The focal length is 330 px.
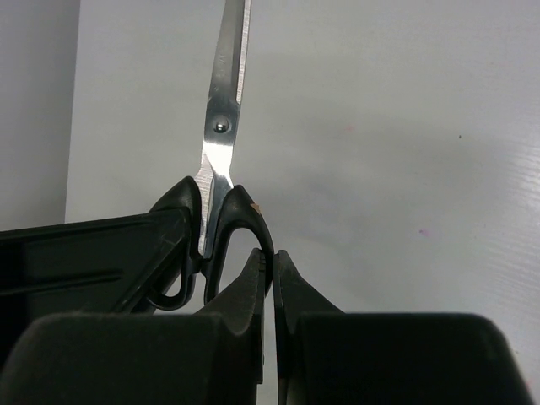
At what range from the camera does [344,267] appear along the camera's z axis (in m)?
0.311

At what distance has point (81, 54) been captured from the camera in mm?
529

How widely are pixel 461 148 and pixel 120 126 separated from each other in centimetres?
44.6

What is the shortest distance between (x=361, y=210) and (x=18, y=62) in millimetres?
616

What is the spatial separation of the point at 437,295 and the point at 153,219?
0.770ft

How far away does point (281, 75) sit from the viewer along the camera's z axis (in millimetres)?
330

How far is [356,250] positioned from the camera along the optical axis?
0.993 feet

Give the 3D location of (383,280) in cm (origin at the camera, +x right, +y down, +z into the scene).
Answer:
(9.6, 6.7, 29.2)

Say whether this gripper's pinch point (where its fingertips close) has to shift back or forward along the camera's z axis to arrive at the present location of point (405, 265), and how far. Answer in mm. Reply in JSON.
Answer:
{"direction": "forward", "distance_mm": 131}

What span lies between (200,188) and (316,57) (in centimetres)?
22.1

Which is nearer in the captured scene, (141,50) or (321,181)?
(321,181)

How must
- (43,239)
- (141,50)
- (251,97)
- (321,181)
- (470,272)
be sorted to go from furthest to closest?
1. (141,50)
2. (251,97)
3. (321,181)
4. (470,272)
5. (43,239)

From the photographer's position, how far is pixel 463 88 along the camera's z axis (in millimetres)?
245

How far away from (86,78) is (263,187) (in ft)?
1.260

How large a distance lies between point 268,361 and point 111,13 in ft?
1.797

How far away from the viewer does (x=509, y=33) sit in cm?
22.7

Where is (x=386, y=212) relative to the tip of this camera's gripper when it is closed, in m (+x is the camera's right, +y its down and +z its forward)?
(0.099, -0.017, 0.136)

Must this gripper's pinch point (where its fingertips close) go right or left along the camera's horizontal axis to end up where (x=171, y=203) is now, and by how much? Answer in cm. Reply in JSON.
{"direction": "left", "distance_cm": 4.2}

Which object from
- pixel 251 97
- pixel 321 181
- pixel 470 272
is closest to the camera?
pixel 470 272

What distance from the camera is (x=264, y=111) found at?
345 mm

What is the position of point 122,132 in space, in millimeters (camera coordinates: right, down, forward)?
(-222, -106, 485)

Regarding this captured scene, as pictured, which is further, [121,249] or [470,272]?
[470,272]

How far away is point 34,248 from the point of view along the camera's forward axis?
13.5cm

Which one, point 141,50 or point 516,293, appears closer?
point 516,293

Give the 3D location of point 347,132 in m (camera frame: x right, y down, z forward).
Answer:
(0.066, -0.065, 0.298)

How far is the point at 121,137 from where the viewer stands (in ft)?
1.604

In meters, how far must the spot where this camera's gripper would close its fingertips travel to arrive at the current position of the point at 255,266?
0.032
